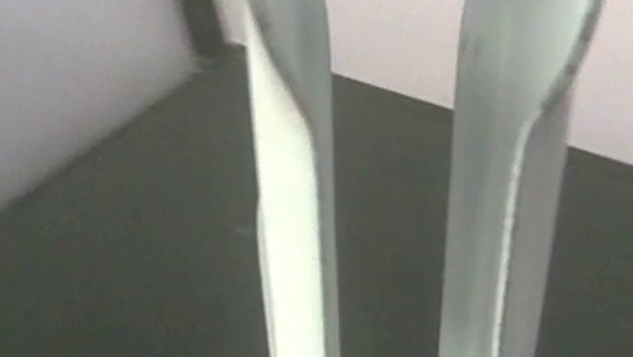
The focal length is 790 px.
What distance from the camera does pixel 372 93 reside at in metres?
0.695

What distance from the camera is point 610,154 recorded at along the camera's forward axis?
1.956 feet

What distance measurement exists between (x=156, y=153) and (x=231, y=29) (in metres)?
0.207

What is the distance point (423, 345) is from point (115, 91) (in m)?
0.439

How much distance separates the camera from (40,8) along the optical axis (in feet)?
2.282

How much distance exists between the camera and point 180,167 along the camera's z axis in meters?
0.658

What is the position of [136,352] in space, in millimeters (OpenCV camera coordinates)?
(-113, 112, 511)

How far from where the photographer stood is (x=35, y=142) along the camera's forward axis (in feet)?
2.380

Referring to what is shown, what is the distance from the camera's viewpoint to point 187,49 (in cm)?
83.3

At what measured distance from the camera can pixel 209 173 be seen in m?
0.645

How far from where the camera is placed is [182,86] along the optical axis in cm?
75.8

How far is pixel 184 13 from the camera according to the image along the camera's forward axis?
80.6 cm

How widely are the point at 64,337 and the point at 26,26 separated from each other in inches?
11.62

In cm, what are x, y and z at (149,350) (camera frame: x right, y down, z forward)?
(-10.5, 11.0, 50.9)

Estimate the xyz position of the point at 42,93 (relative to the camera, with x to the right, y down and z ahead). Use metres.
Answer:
(-0.241, -0.075, 0.718)

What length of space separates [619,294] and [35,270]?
1.342 ft

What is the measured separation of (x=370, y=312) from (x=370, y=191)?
4.68 inches
